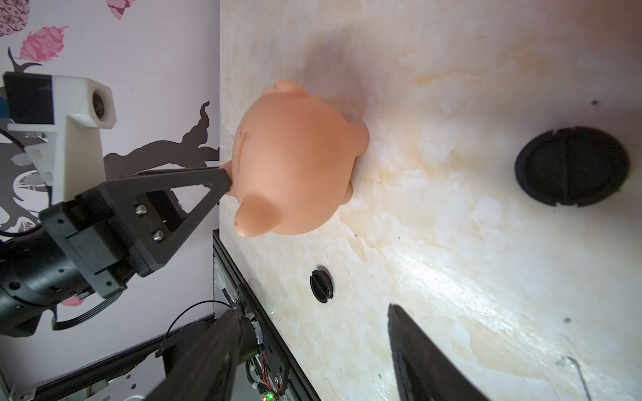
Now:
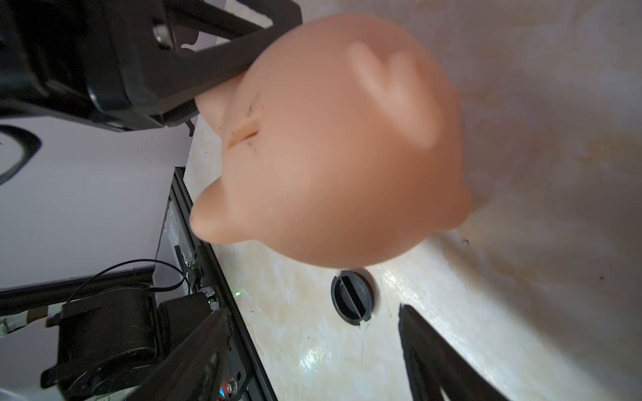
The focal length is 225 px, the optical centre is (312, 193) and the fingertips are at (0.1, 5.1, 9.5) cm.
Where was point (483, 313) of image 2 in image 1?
[371, 273]
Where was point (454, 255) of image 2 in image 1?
[354, 244]
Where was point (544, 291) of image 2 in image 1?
[385, 252]
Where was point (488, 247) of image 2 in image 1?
[363, 236]
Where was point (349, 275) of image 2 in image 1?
[317, 273]
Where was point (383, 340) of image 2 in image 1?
[341, 306]
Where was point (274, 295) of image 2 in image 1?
[288, 303]
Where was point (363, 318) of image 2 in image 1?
[328, 296]
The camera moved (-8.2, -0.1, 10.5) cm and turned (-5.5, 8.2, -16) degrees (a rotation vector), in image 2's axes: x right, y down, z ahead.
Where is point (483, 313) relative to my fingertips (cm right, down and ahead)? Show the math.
Same point in image 1: (371, 273)
Lens distortion: small
With the camera's turn undone = (371, 273) rotated by (5.5, -8.2, 16) degrees = (317, 256)
Parallax in x = 317 - 483 = -166 px
Pixels from centre = 317 - 312 = 5 px
Depth = (focal length * move right - pixels from centre * move ahead) / parallax = (225 * (-8.2) - 5 * 10.5) / (-166) = (-1845 - 52.5) / (-166) = -1897.5 / (-166) = 11.4 cm
Right of the camera ~ 8.7 cm
Down from the camera ~ 5.7 cm
Offset = (right, down, depth) - fingertips = (8.7, 5.7, 11.4) - (0.1, 5.1, 9.5) = (8.6, 0.6, 1.9) cm
Between the fingers? no
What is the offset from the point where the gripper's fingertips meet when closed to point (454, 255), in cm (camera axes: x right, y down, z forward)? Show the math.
Same point in image 1: (354, 244)
Lens distortion: small
With the camera's turn undone = (354, 244) rotated by (5.5, -8.2, 16) degrees = (309, 226)
Parallax in x = 309 - 454 = -145 px
Pixels from centre = 309 - 312 = -3 px
Depth = (focal length * move right - pixels from centre * move ahead) / parallax = (225 * (-8.2) - (-3) * 10.5) / (-145) = (-1845 - (-31.5)) / (-145) = -1813.5 / (-145) = 12.5 cm
Right of the camera ~ 7.9 cm
Down from the camera ~ 3.2 cm
Offset = (right, down, depth) - fingertips = (7.9, 3.2, 12.5) - (0.1, 5.1, 9.5) = (7.8, -1.9, 3.0) cm
Between the fingers? no
